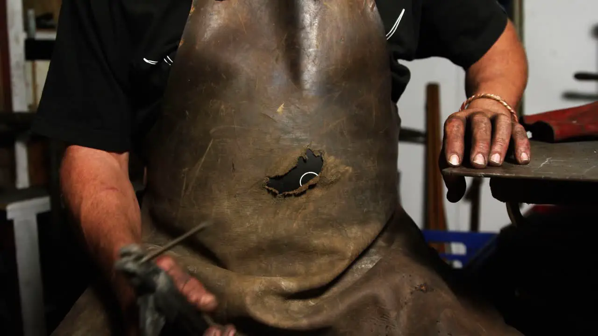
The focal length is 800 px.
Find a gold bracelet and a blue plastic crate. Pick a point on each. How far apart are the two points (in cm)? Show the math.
Gold bracelet: at (494, 99), depth ≈ 111.9 cm
Blue plastic crate: at (463, 238), depth ≈ 171.1 cm
Offset in the image plane ≈ 26.1 cm
Depth offset = 171.1 - 111.9 = 59.2 cm
Total distance = √(offset in the image plane² + depth offset²) = √(26.1² + 59.2²) = 64.7 cm
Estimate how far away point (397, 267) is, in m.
1.033
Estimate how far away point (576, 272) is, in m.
1.251
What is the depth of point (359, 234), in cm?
105.1
